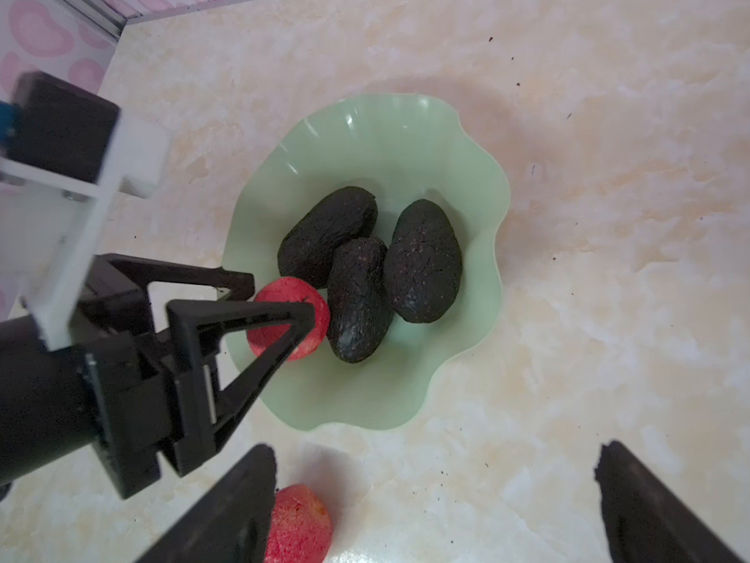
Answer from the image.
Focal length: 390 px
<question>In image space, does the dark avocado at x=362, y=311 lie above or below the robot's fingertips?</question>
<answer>Above</answer>
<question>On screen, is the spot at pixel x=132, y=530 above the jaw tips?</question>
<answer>No</answer>
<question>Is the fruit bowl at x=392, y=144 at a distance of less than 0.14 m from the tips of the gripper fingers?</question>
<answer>No</answer>
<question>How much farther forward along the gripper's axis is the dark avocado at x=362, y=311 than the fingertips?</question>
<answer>Approximately 158 mm</answer>
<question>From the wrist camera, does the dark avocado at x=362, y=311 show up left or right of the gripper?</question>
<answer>Left</answer>
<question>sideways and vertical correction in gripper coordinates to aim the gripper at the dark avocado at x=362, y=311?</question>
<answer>Left by 46 mm, down by 73 mm</answer>
